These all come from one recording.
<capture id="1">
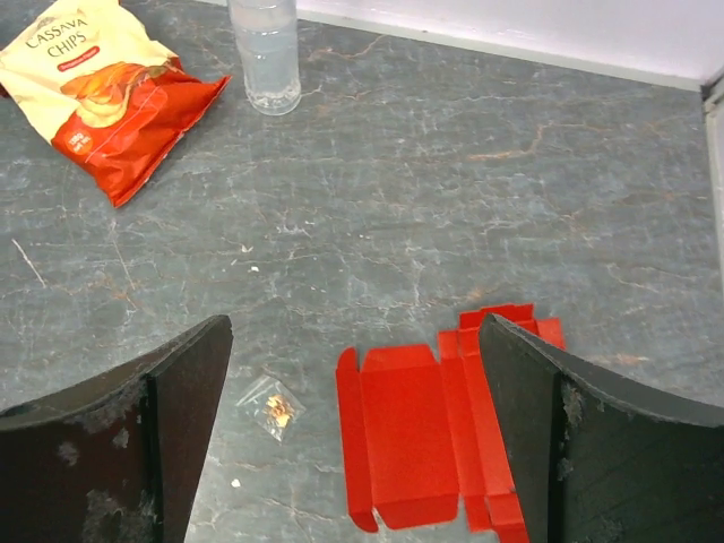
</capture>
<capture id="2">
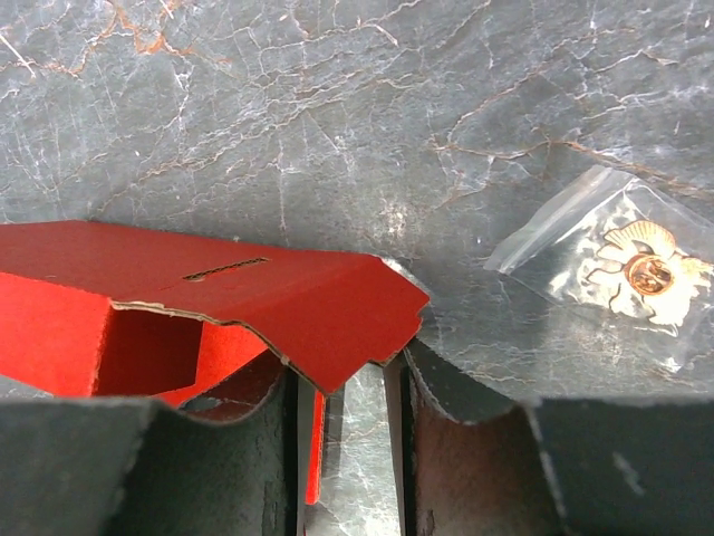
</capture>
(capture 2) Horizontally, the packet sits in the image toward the right.
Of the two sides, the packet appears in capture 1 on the left.
